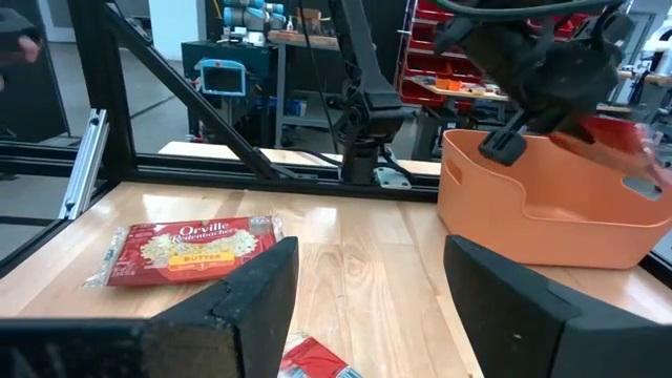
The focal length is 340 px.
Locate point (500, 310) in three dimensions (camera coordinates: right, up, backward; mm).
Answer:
(36, -27, -75)

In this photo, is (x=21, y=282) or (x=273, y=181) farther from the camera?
(x=273, y=181)

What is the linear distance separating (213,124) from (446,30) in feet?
1.036

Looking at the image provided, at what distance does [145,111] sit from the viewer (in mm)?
3479

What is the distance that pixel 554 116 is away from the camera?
1.141ft

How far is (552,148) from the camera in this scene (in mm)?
504

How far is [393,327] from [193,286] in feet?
0.625

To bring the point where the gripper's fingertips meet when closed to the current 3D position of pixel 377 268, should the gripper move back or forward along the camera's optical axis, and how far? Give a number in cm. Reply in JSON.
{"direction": "forward", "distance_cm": 26.7}

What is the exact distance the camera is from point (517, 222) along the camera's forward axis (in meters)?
0.366

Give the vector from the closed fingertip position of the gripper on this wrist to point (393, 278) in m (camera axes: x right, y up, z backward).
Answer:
(0.049, -0.076, -0.255)

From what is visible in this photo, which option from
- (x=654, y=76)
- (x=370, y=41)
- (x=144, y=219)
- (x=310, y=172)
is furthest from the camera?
(x=654, y=76)

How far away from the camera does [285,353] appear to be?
0.258 metres

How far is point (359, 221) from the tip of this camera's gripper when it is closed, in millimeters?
354

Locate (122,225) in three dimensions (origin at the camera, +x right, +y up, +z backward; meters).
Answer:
(-0.255, -0.041, -0.399)

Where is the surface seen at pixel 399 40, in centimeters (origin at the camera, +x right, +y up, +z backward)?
(61.5, 149.5, -337.4)

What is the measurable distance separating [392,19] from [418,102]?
0.863 metres

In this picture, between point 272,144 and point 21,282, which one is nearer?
point 21,282

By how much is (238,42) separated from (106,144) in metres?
2.146

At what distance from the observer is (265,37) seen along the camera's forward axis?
7.725ft

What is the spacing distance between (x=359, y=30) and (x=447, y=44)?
0.181m

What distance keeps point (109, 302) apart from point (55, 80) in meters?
3.102

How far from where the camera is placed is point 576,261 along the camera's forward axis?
403mm

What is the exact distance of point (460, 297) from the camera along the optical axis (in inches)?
3.70

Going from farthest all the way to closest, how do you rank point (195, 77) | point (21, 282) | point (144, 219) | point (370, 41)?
point (195, 77) → point (370, 41) → point (144, 219) → point (21, 282)

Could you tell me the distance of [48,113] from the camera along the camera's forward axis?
2452 millimetres

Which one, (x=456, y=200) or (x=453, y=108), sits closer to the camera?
(x=456, y=200)

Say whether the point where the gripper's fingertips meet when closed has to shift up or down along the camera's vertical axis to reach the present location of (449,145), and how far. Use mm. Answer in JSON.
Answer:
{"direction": "up", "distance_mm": 75}
